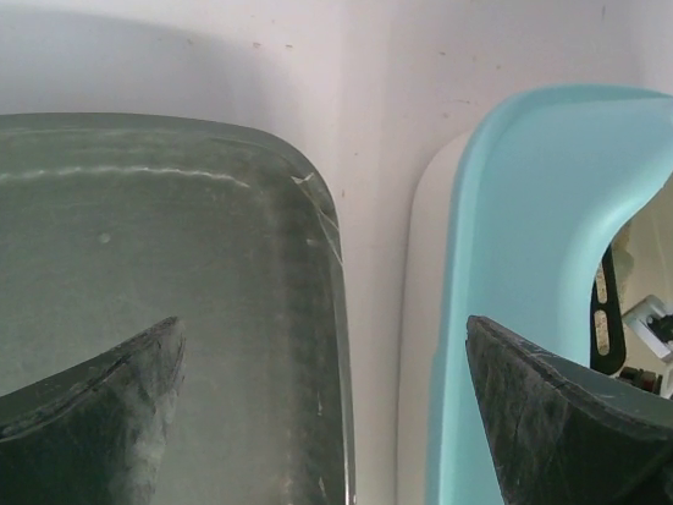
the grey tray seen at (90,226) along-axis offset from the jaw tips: 117 mm
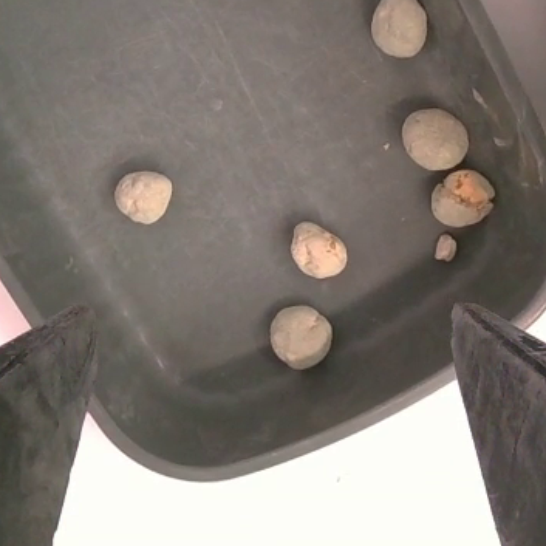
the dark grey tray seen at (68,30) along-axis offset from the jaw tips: 227 mm
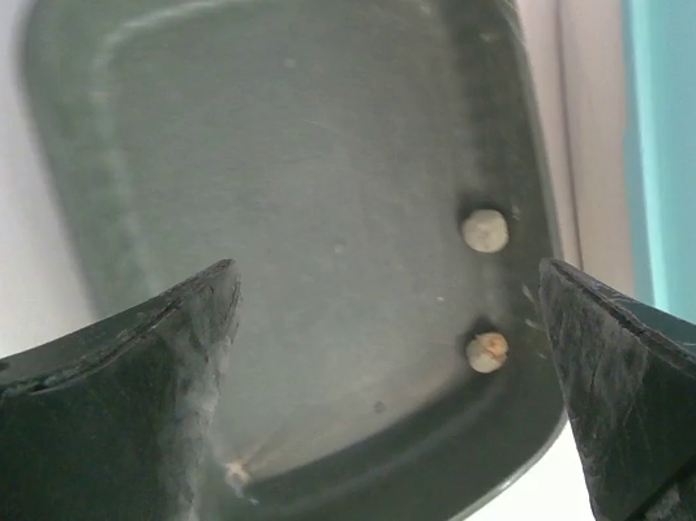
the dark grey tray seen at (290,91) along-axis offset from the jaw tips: 169 mm
